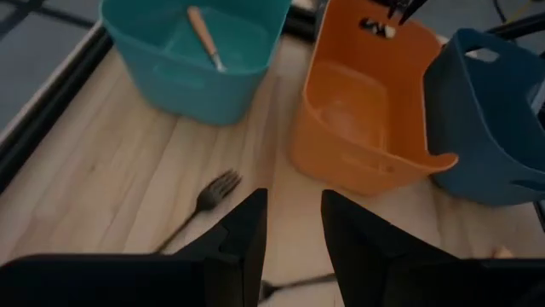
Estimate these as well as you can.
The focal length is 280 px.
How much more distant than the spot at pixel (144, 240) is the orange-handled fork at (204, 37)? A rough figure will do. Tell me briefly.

16 cm behind.

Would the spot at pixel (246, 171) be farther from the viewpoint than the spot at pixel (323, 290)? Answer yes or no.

yes

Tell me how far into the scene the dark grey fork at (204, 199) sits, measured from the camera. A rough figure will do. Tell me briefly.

About 31 cm from the camera.

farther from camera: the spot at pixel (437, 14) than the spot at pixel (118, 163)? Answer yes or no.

yes

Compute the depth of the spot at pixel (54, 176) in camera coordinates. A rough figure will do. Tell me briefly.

30 cm or so.

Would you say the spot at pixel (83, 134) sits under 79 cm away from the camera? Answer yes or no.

yes

